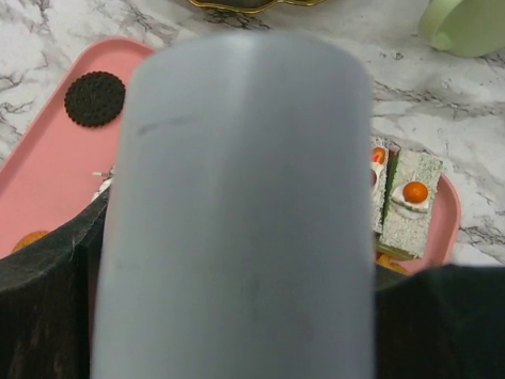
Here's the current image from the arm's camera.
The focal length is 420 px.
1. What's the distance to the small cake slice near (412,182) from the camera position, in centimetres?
roughly 25.1 centimetres
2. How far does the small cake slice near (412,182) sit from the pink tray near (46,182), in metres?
roughly 0.255 metres
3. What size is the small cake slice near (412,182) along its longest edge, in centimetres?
roughly 6.3 centimetres
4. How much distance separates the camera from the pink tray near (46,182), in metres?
roughly 0.316 metres
